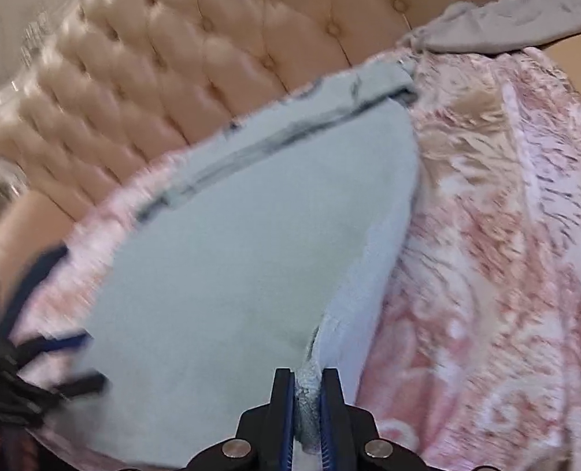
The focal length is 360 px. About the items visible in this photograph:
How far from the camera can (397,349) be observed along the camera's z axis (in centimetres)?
15.0

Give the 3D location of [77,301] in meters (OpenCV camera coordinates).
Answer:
(-0.297, 0.081, 0.426)

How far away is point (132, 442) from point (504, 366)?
228 mm

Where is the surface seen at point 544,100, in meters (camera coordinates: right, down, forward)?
(0.215, -0.127, 0.235)

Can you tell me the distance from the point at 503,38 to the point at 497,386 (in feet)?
1.440

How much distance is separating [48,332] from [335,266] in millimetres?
440

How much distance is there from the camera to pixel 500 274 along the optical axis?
0.471ft

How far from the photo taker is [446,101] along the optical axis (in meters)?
0.274

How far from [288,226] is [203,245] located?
85 mm

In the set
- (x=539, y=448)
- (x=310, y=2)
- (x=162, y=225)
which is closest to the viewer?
(x=539, y=448)

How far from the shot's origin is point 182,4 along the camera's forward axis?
0.587 metres

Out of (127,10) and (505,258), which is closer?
(505,258)

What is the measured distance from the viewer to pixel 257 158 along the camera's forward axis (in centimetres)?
35.2

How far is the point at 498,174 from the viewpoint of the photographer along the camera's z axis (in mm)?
182

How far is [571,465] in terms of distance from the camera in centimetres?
8.2

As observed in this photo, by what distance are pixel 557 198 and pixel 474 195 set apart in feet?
0.159

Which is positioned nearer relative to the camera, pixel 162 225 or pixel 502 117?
pixel 502 117

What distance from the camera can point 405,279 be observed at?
0.553 feet

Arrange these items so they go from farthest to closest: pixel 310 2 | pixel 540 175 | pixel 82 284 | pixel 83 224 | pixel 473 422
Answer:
pixel 83 224 > pixel 310 2 > pixel 82 284 > pixel 540 175 > pixel 473 422

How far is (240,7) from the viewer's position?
581 millimetres

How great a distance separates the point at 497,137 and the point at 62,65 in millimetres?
971

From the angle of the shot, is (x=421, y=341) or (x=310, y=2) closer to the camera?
(x=421, y=341)

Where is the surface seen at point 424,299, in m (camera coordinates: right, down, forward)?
(0.062, 0.029, 0.155)
